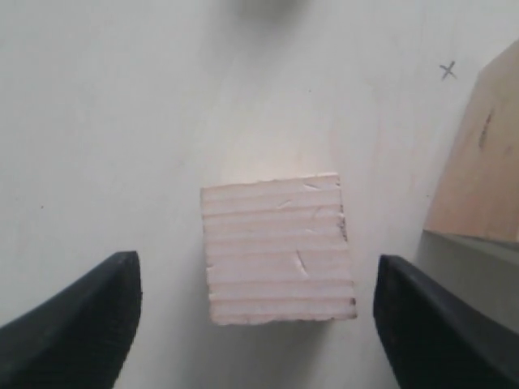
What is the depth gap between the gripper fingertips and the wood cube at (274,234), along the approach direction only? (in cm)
2.0 cm

